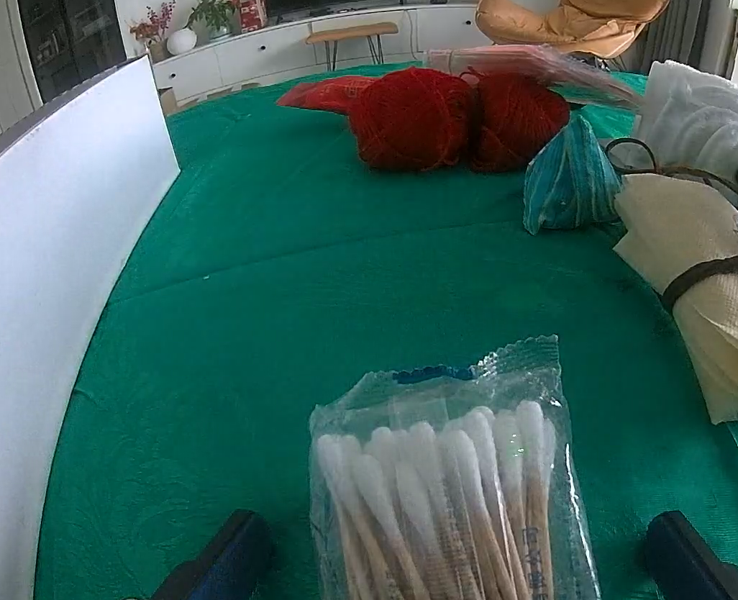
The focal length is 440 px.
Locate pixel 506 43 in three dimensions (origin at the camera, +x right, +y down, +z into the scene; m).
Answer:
(0.489, -1.080, 1.545)

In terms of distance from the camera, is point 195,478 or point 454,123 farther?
point 454,123

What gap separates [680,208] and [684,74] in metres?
0.106

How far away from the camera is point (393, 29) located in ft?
6.920

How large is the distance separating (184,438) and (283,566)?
5.7 cm

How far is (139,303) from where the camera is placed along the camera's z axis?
0.636 feet

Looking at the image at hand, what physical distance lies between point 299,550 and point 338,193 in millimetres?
177

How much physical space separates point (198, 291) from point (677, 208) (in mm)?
200

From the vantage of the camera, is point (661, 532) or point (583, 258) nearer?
point (661, 532)

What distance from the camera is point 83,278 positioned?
18.1cm

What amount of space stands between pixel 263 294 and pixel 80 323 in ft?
0.302

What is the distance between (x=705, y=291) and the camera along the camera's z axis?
0.115 meters

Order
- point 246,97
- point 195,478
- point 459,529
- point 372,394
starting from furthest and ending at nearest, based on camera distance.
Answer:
point 246,97
point 195,478
point 372,394
point 459,529

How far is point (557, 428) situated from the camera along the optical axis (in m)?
0.089

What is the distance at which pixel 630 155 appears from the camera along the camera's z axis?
0.203 m

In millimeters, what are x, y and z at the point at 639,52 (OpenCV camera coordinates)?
(1464, -1588, 2003)

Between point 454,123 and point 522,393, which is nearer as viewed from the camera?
point 522,393

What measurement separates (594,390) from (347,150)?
0.216 m

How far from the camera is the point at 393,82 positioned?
0.707 feet

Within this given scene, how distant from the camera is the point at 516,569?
0.070 metres

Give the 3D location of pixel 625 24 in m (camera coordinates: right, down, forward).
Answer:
(1.029, -1.323, 1.479)

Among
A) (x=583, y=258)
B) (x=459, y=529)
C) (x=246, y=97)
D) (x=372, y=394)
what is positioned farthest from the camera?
(x=246, y=97)

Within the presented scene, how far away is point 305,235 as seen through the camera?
0.679ft
